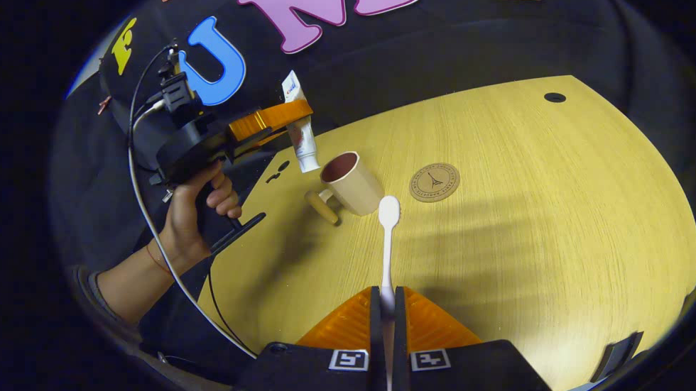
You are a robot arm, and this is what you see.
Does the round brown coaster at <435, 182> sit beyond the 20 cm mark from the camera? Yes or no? yes
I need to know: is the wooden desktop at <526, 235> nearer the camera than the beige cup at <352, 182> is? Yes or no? yes
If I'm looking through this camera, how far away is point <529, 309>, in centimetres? 15.8 cm
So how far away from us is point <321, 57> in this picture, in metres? 0.481 m
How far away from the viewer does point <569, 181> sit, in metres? 0.212 m
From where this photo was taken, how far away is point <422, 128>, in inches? 19.9 in
